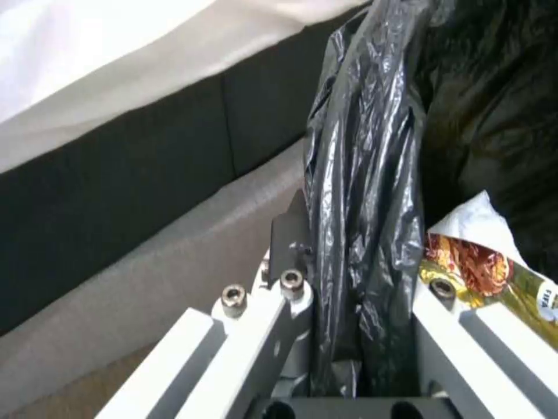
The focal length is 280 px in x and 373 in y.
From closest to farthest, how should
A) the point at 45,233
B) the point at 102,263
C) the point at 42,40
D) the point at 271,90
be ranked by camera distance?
1. the point at 42,40
2. the point at 45,233
3. the point at 102,263
4. the point at 271,90

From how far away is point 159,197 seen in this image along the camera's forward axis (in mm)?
313

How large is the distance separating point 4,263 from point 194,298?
19.6 centimetres

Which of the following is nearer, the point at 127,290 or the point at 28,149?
the point at 28,149

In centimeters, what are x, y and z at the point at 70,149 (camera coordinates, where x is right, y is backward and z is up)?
(-17.3, -23.2, 4.0)

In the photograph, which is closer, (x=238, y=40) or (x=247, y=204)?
(x=238, y=40)

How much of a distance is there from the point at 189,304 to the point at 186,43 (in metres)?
0.250

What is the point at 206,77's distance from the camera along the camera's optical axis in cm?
27.9

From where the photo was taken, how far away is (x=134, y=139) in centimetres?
26.7

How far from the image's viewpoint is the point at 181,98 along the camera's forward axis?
0.924 ft

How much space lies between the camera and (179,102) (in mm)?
282

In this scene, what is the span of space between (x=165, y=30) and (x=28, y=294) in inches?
9.07

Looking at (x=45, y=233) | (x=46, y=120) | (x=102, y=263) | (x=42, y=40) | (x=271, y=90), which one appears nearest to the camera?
(x=42, y=40)

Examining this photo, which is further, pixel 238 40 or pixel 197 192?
pixel 197 192

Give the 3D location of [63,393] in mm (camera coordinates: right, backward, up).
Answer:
(-271, -351, -170)

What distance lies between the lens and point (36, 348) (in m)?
0.296

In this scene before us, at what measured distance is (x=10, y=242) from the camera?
0.235m

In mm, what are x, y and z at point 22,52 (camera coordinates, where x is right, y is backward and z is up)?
(-131, -142, 62)

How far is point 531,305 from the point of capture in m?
0.170

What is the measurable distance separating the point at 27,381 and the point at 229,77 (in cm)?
34.3

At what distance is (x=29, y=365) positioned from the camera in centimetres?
30.3

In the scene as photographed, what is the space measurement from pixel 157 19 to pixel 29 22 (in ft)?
0.222

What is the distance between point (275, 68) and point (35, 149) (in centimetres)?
24.3
